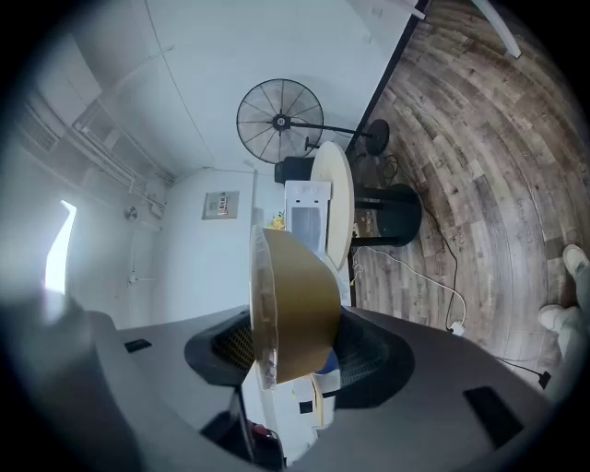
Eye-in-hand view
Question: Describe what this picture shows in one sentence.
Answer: A sideways wide-angle view shows a gripper holding a brown object in a white-walled room with a wood-look floor, a black standing fan, and a round table with a white appliance near it.

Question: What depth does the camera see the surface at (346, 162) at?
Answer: 0.572 metres.

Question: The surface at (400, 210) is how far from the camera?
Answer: 1.028 metres.

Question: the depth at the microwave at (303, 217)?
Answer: 0.848 metres.

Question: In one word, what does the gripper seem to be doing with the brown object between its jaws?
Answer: Holding

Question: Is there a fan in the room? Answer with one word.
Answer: Yes

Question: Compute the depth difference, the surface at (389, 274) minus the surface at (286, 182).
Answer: 0.515 metres.

